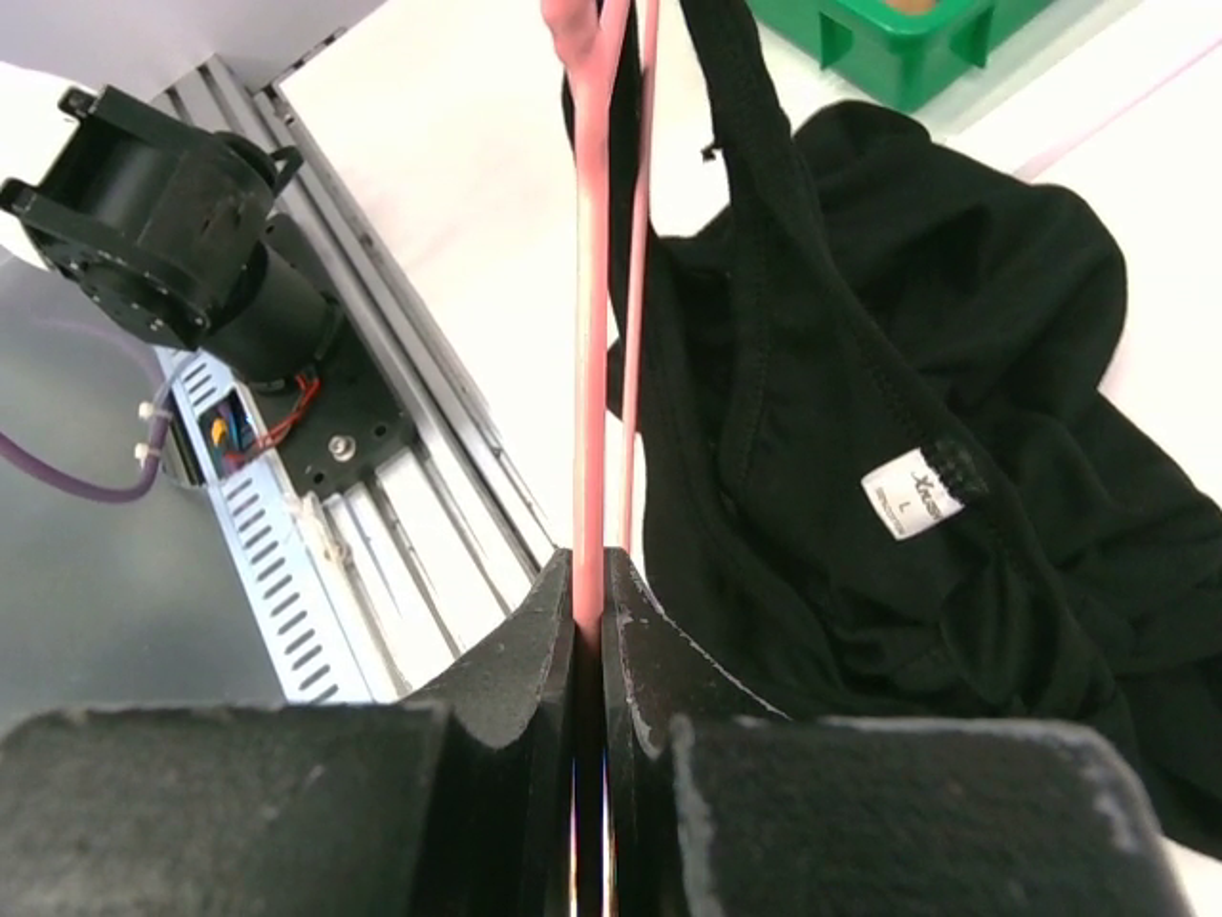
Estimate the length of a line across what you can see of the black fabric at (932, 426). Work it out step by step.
Actual size ~ 17.8 cm
Opposite edges: (640, 426), (1133, 426)
Apparent size = 1133 - 640 = 493 px
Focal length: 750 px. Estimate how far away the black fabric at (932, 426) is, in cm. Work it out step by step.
Distance from the camera = focal length * actual size / apparent size = 750 * 17.8 / 493 = 27.1 cm
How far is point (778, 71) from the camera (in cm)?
39.8
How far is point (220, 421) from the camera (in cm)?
41.8
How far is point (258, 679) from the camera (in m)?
0.36
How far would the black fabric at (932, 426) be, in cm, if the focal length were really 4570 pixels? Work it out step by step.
Distance from the camera = focal length * actual size / apparent size = 4570 * 17.8 / 493 = 165.0 cm
